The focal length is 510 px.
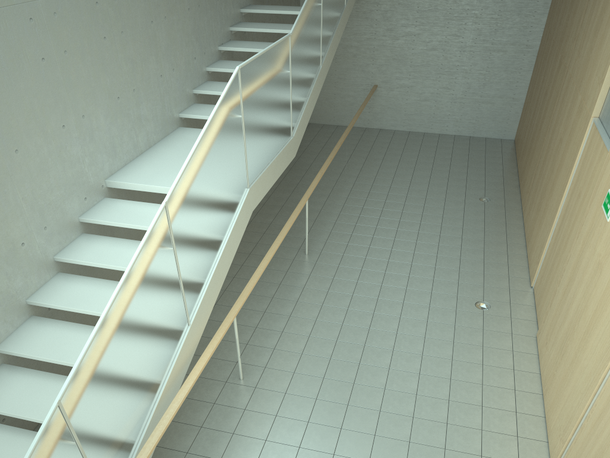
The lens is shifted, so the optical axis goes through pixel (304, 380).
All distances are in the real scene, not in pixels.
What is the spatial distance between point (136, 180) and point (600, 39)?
201 inches

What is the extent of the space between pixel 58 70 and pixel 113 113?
820mm

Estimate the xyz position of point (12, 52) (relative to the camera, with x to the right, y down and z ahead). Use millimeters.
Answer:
(-2221, -2494, 3847)

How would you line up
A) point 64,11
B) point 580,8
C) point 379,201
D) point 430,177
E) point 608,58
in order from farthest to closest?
point 430,177 > point 379,201 > point 580,8 > point 608,58 > point 64,11

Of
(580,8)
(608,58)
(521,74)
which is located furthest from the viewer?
(521,74)

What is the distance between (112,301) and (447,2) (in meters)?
10.0

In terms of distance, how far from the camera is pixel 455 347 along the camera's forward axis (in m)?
5.68

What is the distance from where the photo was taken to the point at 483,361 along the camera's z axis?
5512mm

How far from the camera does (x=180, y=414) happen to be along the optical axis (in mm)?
4939

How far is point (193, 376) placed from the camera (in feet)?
13.4

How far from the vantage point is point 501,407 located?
16.5ft

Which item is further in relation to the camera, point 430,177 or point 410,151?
point 410,151

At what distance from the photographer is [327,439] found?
471cm

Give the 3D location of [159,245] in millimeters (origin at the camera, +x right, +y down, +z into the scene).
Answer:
(-987, -915, 3443)

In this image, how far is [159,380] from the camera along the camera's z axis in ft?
12.4

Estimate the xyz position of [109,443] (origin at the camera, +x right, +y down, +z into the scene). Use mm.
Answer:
(-1260, 409, 3269)

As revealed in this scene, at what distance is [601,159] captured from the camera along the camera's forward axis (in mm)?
4695

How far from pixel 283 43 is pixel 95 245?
2.78 m

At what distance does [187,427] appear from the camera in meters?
4.81

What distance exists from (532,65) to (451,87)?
1522 mm

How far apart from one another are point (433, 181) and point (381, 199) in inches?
50.4

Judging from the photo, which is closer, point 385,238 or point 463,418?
point 463,418

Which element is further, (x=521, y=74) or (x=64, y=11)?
(x=521, y=74)
